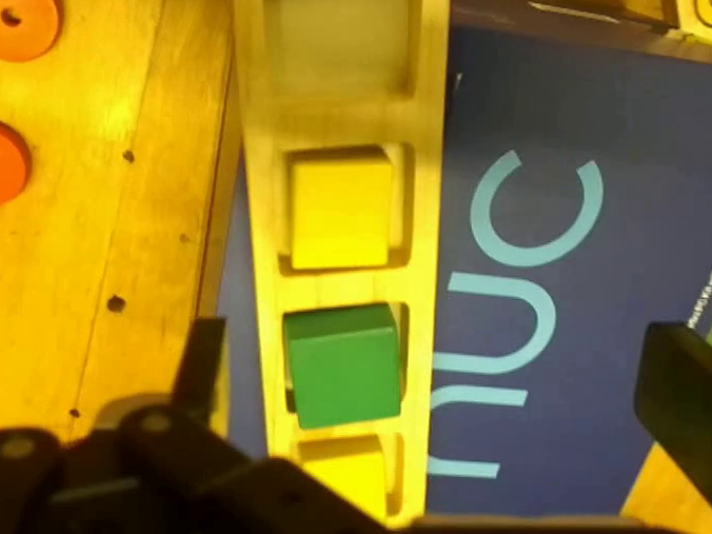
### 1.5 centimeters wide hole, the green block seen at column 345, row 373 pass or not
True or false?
False.

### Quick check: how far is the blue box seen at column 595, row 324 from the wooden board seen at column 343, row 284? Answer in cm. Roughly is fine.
About 10 centimeters.

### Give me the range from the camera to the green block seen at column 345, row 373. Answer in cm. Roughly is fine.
About 23 centimeters.

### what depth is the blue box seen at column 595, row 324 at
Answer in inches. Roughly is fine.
About 10 inches.

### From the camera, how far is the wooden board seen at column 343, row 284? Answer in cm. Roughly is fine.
About 23 centimeters.

